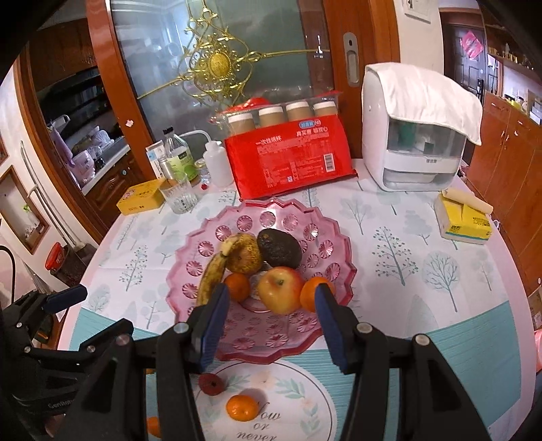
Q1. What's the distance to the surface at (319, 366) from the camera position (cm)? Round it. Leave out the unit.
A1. 23

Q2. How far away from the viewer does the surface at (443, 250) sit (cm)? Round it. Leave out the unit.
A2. 30

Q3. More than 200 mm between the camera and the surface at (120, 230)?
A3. Yes.

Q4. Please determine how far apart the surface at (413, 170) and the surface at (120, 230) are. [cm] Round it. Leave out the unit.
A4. 81

